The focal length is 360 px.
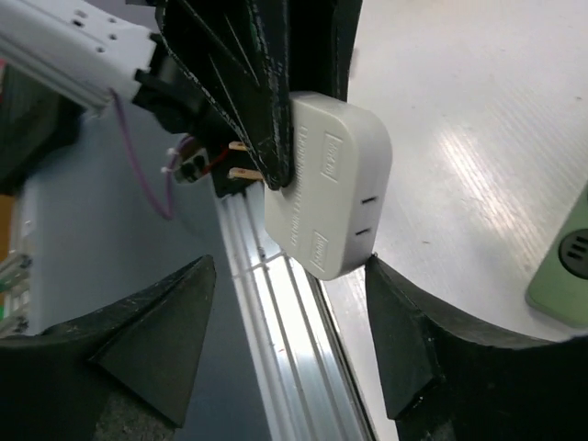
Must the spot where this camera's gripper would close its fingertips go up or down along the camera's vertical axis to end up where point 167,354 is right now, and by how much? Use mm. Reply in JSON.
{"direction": "down", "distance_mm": 19}

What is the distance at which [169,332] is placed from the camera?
0.327 feet

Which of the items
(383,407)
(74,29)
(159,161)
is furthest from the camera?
(159,161)

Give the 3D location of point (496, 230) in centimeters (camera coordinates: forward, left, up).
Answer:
(31.0, -16.9, -1.0)

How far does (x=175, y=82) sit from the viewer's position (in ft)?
1.254

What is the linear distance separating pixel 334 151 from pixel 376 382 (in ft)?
0.884

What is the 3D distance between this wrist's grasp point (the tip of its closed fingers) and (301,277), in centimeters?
23.9

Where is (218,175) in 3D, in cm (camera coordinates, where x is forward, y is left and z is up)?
(48.0, 11.0, 5.7)

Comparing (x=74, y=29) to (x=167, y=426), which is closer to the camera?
(x=167, y=426)

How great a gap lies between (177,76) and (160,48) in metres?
0.033

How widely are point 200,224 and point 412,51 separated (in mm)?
334

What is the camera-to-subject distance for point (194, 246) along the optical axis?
0.473 m

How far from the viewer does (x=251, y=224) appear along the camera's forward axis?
438 mm

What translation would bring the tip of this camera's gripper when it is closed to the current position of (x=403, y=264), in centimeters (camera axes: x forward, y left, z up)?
(19.0, -10.2, -2.4)

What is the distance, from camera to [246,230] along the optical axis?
1.438 feet

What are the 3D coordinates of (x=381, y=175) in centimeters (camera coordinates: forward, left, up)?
(11.5, -2.6, 1.4)

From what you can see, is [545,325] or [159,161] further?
[159,161]

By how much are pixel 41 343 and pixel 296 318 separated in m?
0.324

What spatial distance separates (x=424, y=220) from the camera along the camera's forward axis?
0.342 m

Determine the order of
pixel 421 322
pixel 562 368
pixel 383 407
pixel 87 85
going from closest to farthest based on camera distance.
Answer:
pixel 562 368
pixel 421 322
pixel 383 407
pixel 87 85

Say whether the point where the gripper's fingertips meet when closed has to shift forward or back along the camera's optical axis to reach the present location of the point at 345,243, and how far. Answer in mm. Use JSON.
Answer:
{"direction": "back", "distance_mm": 27}

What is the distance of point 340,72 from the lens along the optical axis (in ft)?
0.432

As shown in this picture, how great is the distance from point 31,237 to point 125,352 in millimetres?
777

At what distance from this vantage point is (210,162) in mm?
489

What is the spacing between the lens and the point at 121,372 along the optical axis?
7.4cm

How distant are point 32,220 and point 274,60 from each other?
787mm
